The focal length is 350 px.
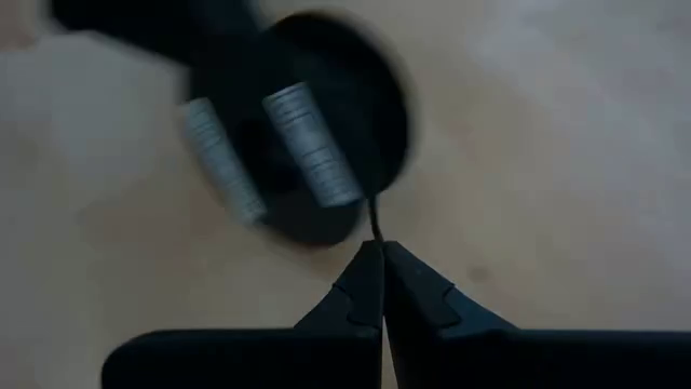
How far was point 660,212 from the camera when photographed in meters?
0.147

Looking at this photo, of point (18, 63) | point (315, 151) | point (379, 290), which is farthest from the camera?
point (18, 63)

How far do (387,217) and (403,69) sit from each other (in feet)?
0.279

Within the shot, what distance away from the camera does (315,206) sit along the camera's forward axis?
12.4cm

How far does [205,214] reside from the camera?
0.161m

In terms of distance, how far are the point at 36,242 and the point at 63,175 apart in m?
0.035

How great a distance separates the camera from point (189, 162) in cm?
17.3

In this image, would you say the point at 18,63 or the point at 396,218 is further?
the point at 18,63

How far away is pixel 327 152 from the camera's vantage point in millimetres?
117

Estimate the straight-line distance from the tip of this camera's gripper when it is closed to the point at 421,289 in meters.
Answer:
0.037

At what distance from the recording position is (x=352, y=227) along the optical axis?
0.137 m

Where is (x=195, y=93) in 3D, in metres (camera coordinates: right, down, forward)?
(-0.055, -0.037, 0.125)

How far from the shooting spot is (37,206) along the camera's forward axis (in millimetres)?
169

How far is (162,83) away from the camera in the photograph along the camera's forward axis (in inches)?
7.68

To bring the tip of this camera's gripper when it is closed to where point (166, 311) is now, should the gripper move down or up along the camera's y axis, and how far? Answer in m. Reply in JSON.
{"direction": "down", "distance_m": 0.029}

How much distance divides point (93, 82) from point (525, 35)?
245 millimetres

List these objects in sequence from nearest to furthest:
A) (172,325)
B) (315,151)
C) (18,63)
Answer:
(315,151), (172,325), (18,63)

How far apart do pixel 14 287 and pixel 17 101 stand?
112 mm

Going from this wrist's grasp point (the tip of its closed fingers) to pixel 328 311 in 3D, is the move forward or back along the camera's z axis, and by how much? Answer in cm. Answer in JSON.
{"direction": "back", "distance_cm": 4.6}

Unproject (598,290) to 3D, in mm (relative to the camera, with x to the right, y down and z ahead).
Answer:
(98, 37, 136)

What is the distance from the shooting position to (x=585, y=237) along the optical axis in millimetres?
145

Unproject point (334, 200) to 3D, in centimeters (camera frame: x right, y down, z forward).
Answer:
(-0.5, 0.2, 12.1)

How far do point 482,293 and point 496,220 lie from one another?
0.032 m

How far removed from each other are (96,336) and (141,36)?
0.393 ft

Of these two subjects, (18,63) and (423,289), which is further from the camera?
(18,63)

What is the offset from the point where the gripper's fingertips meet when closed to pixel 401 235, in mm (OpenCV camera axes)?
(12, -2, 41)
